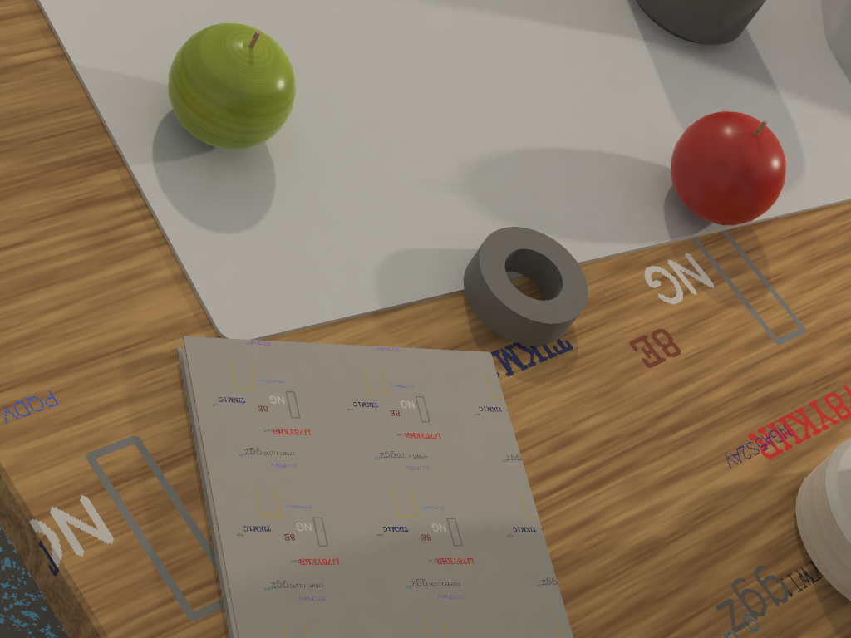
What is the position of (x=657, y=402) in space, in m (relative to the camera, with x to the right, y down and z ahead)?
(0.117, 0.042, 0.948)

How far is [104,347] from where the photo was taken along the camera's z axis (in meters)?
0.830

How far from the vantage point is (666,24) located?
44.23 inches

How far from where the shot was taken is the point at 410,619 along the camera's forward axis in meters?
0.798

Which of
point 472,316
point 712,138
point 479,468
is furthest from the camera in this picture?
point 712,138

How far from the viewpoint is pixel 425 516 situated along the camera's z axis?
83.3 cm

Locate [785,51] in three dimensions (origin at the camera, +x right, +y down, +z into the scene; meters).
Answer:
(0.224, -0.166, 1.171)

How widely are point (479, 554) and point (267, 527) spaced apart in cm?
10.0

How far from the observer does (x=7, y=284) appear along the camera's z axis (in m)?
0.829

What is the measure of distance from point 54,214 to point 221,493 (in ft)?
0.530

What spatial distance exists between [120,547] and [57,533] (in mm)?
26

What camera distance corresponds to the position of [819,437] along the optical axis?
0.980 m

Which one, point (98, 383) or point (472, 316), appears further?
point (472, 316)

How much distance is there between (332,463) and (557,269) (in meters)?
0.180

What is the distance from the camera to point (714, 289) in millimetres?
1016

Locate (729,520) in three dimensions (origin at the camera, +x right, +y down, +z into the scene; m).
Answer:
(0.148, 0.099, 0.919)

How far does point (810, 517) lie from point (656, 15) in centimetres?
34.8

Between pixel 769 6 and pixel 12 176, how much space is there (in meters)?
0.540

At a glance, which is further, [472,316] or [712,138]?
[712,138]

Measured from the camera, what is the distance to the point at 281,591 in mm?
780

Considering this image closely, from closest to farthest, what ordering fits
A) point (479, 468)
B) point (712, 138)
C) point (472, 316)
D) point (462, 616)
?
point (462, 616) → point (479, 468) → point (472, 316) → point (712, 138)

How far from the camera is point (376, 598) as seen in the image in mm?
797

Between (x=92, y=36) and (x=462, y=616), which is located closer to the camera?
(x=462, y=616)
